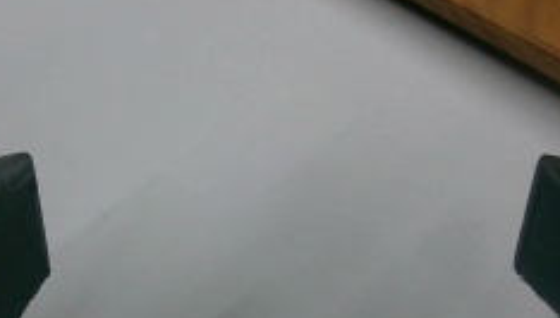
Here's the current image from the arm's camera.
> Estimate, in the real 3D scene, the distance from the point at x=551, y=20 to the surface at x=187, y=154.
Roughly 11.6 centimetres in a straight line.
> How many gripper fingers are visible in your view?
Two gripper fingers are visible.
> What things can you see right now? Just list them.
Two dark gripper fingers, a pale grey surface, a brown wooden edge
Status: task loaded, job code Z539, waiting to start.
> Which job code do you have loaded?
Z539
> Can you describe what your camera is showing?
My camera shows a mostly bare, pale grey surface between my dark gripper fingers, with part of a brown wooden object in the top right corner.
